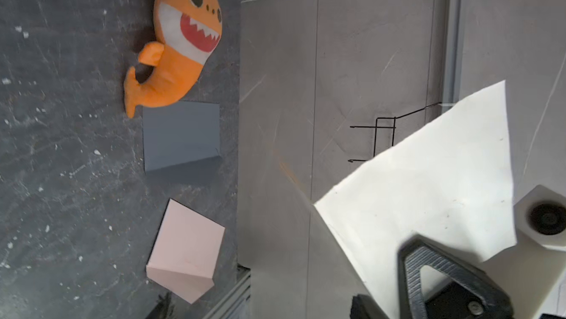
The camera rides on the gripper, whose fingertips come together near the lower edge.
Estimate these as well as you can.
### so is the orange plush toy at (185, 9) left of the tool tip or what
yes

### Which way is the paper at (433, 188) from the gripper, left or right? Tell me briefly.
Going by the photo, right.

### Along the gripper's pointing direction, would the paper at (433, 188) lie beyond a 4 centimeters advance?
yes

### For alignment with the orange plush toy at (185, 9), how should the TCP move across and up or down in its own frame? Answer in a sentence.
Move the gripper 11.7 centimeters left and 7.7 centimeters up.

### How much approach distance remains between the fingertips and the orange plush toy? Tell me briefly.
40.4 centimeters.

